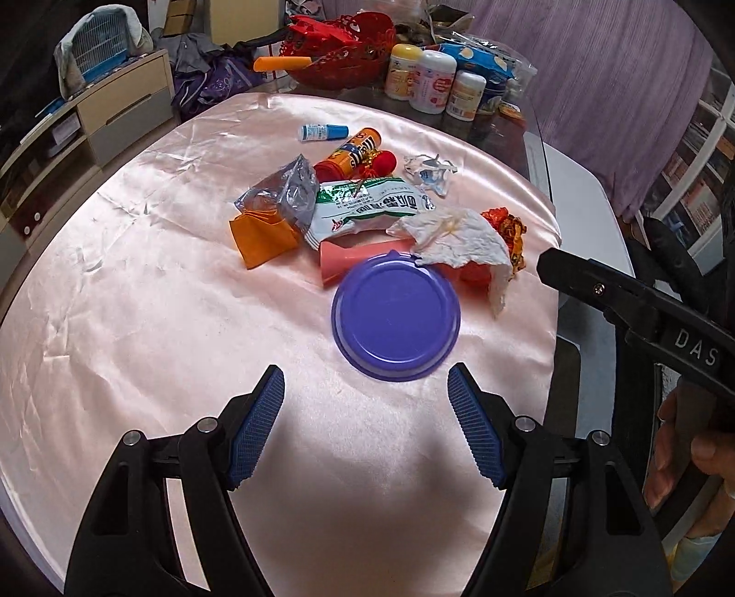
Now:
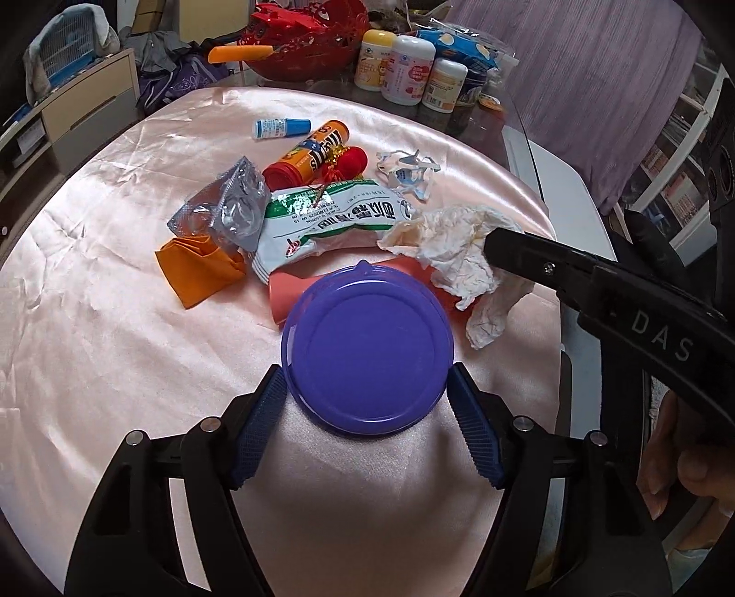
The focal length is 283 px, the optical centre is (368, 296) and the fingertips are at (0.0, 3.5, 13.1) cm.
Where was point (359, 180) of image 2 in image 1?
[389, 177]
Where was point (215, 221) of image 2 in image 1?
[282, 199]
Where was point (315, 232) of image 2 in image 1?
[354, 215]
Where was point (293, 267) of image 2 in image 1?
[337, 240]
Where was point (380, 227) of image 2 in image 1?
[404, 214]
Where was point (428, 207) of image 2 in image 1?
[446, 201]
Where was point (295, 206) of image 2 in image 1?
[338, 195]
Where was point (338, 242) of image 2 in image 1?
[372, 224]
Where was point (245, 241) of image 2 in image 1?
[303, 216]
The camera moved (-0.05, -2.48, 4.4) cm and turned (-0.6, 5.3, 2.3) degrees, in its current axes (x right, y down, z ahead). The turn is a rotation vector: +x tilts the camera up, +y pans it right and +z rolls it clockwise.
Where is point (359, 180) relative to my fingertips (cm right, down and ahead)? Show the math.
In image 1: (389, 177)
Lens distortion: small
Without the rotation = (389, 177) rotated by (0.6, -5.3, -2.3) degrees = (358, 173)
Parallax in y = 173 - 180 = -7 px, too small to triangulate
Depth by eye ≈ 18.1 cm
Right of the camera ≈ -0.6 cm
Down from the camera ≈ -7.9 cm
From the fingertips = (right, down, depth) - fingertips = (-0.6, -7.9, 18.1) - (0.0, 3.5, 13.1) = (-0.6, -11.4, 5.0) cm
Would the fingertips close on that exact spot? no
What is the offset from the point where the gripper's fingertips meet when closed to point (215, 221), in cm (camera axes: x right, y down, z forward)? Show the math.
In image 1: (282, 199)
Lens distortion: too large to triangulate
Depth by eye ≈ 11.4 cm
Right of the camera ≈ -7.0 cm
Down from the camera ≈ -3.4 cm
From the fingertips = (right, down, depth) - fingertips = (-7.0, -3.4, 11.4) - (0.0, 3.5, 13.1) = (-7.0, -6.9, -1.7) cm
Would the fingertips close on that exact spot? no
